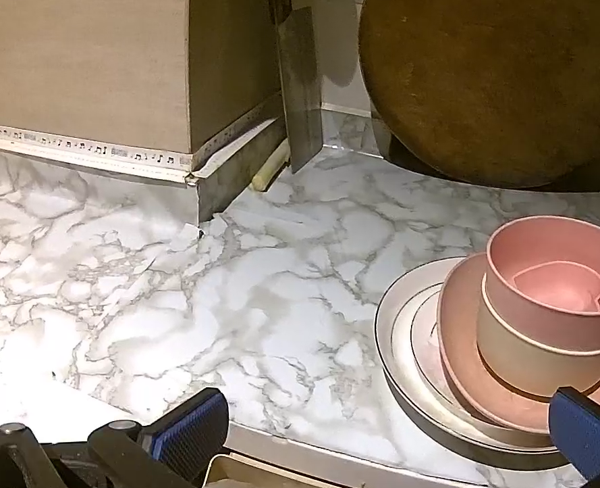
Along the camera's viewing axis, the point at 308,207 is 55.9 cm out.
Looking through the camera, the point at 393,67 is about 54.5 cm away.
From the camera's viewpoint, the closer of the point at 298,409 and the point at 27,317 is the point at 298,409.
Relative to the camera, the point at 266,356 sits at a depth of 37.7 cm.
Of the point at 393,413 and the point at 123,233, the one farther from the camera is the point at 123,233.
